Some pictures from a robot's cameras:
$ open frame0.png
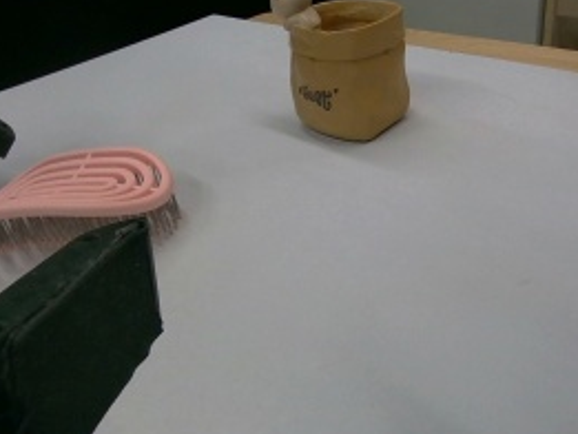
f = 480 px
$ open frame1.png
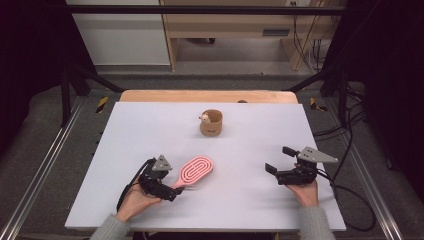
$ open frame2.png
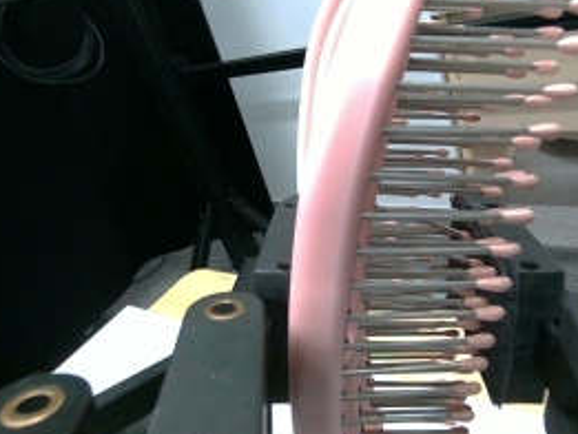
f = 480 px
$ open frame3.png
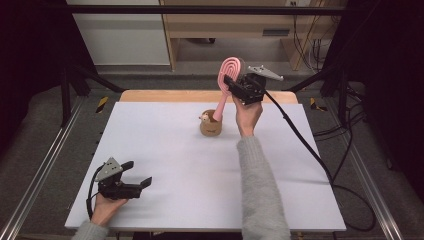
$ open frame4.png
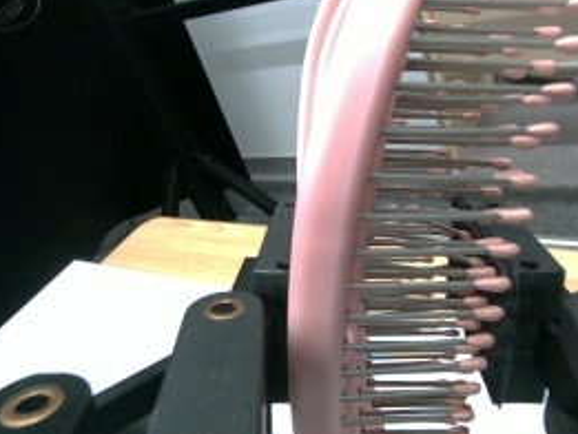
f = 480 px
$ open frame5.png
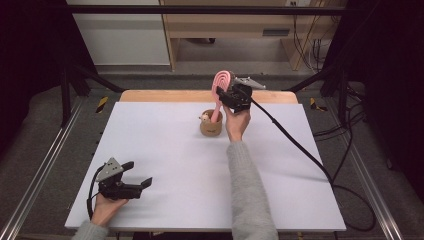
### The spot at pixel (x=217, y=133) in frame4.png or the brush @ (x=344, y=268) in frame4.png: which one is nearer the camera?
the brush @ (x=344, y=268) in frame4.png

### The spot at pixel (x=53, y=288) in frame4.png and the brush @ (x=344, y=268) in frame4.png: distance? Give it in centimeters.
48.9 centimeters

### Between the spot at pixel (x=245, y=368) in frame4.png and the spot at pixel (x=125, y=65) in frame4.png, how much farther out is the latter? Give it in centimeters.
129.6 centimeters

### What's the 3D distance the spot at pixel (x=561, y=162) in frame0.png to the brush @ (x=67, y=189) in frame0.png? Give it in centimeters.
27.9 centimeters

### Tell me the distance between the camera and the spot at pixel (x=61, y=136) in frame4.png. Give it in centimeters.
135.6 centimeters

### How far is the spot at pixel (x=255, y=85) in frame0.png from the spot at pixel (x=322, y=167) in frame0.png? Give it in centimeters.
17.5 centimeters

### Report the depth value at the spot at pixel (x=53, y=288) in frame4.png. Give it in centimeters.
49.4 centimeters

